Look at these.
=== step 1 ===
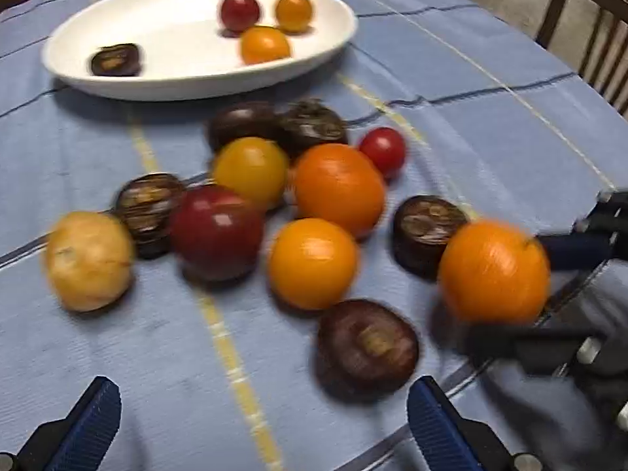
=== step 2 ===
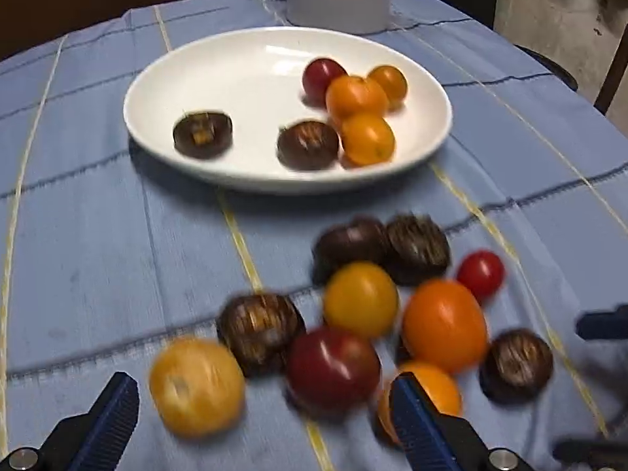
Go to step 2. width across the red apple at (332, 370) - 4.0 centimeters.
